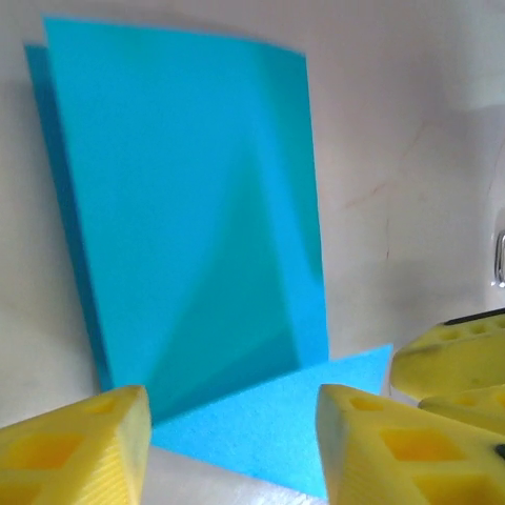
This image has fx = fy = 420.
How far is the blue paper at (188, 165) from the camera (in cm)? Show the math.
True span ≈ 11.6 cm
Opposite edges: (160, 29), (236, 391)
Span in the image = √((236 - 160)² + (391 - 29)²) = 370 px
Distance from the camera = focal length × true span / span in the image = 420 × 11.6 / 370 = 13.2 cm
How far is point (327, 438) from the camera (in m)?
0.09
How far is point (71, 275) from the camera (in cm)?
10.9
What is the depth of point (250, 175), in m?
0.14
